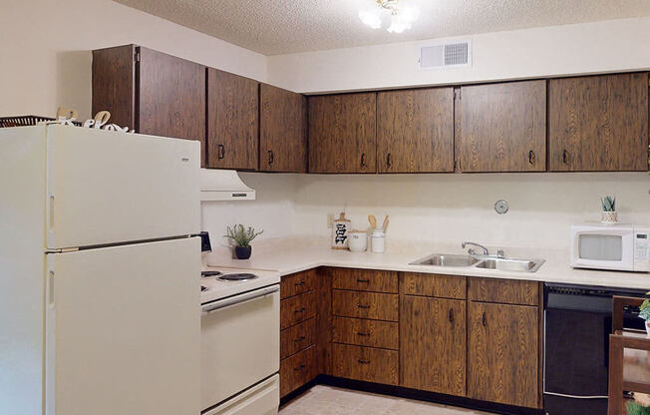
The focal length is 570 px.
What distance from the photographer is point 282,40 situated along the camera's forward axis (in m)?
3.98

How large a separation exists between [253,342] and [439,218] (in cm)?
187

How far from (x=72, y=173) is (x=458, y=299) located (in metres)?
2.47

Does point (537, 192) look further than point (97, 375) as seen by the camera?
Yes

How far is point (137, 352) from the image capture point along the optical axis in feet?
7.33

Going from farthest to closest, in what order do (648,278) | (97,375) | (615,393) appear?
(648,278) → (97,375) → (615,393)

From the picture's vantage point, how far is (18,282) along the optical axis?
2025 millimetres

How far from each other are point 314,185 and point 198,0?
2.00 m

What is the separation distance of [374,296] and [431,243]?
2.51 ft

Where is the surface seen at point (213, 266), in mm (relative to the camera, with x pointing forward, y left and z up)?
(3709, 728, -388)

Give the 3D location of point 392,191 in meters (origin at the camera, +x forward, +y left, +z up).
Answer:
(4.49, -0.53, 0.13)

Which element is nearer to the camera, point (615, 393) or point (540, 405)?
point (615, 393)

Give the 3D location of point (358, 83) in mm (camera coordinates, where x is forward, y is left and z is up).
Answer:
(4176, -246, 915)

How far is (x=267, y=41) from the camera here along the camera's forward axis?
4004 mm

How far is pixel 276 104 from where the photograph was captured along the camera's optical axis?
3988 millimetres

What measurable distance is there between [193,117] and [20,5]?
98 centimetres

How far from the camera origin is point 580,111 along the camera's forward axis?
3.59m

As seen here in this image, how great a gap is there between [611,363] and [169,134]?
7.65ft

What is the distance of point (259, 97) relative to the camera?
3.80 m

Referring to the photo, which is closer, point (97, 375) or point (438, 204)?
point (97, 375)

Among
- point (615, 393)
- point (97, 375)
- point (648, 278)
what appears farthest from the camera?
point (648, 278)

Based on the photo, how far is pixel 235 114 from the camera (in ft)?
11.7

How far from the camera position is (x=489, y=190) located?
4.14 meters
